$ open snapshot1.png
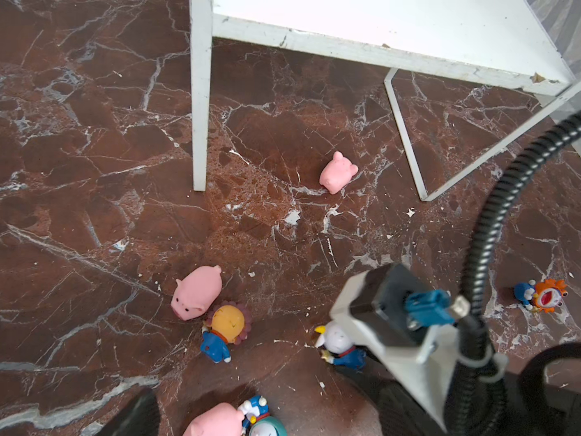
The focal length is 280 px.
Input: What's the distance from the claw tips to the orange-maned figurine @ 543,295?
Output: 15.5 in
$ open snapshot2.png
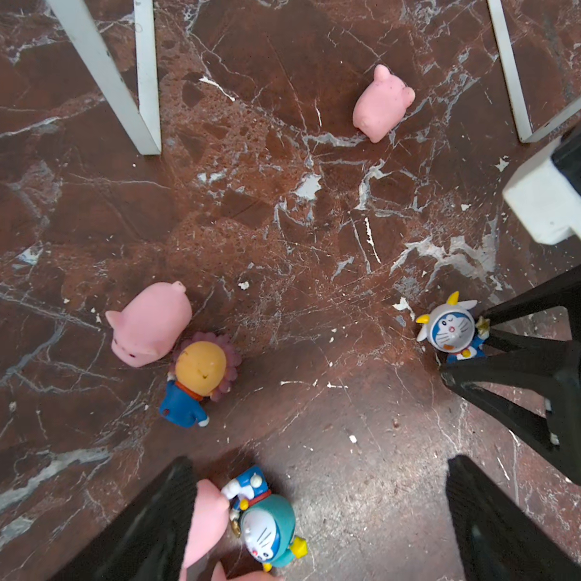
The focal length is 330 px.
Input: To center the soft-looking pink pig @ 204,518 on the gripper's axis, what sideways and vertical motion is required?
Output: left: 2.3 in, then down: 3.3 in
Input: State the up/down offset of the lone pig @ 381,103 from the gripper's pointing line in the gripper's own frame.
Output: up: 3.7 in
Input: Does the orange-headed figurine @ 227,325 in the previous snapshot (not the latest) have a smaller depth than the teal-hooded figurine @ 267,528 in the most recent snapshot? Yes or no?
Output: no
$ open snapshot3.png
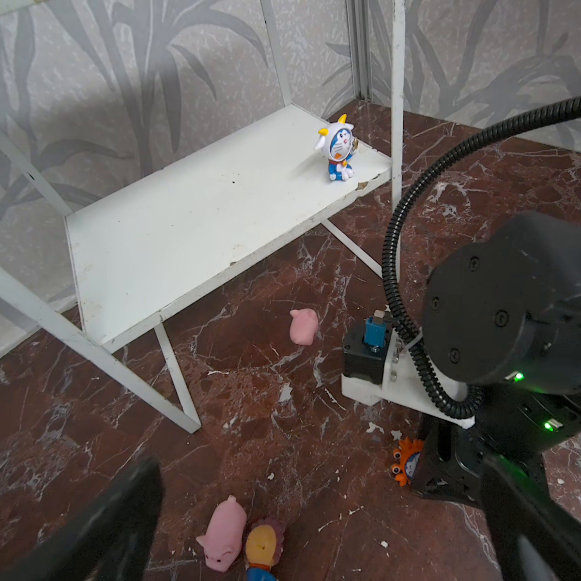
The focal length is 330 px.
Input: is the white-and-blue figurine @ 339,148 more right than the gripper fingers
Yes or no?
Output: yes
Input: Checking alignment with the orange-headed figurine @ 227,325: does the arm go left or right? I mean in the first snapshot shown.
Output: left
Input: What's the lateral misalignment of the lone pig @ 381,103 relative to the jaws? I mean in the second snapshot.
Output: right: 1.7 in
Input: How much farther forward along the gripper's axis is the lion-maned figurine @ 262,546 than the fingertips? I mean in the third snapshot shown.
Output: 3.4 in
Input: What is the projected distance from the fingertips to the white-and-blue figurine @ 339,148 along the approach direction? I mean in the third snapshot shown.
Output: 9.3 in
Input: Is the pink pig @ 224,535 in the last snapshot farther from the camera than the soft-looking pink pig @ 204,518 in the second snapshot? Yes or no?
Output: yes
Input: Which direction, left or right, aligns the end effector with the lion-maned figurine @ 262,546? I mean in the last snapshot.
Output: left
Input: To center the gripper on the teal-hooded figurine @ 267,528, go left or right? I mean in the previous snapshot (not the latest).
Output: left
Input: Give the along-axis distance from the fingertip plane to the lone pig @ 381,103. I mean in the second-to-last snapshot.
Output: 7.4 in
